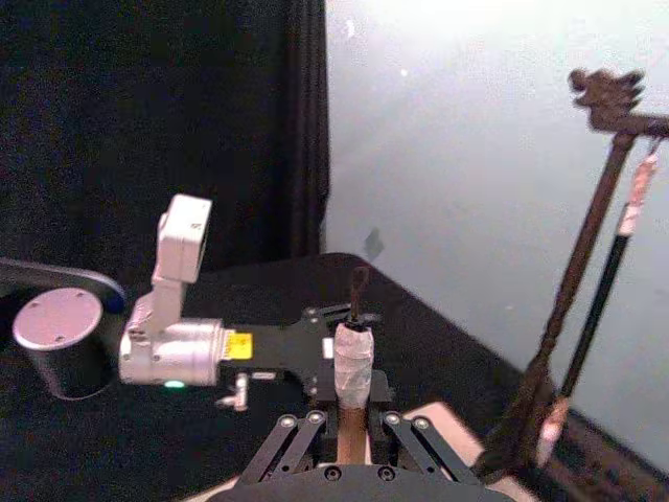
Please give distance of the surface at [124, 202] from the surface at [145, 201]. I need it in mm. Estimated: 37mm.
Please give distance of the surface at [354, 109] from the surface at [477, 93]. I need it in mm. Estimated: 311mm.
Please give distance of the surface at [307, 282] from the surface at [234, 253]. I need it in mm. Estimated: 246mm.
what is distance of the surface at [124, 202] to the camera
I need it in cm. Its depth is about 78.2cm.
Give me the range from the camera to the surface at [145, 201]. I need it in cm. Maybe 80.1cm.
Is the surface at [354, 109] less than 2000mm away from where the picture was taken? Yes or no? Yes
